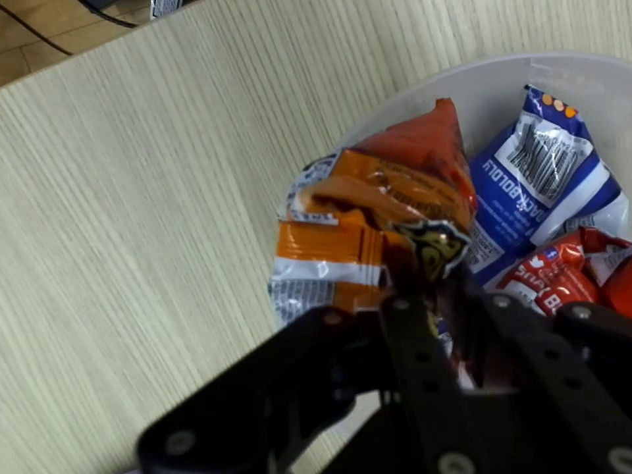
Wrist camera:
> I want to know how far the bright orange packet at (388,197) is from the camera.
5.8 inches
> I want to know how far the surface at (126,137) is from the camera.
10.8 inches
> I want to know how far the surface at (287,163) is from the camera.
10.7 inches
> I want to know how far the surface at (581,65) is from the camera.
9.4 inches
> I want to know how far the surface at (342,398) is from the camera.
4.7 inches
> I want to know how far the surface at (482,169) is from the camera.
9.2 inches
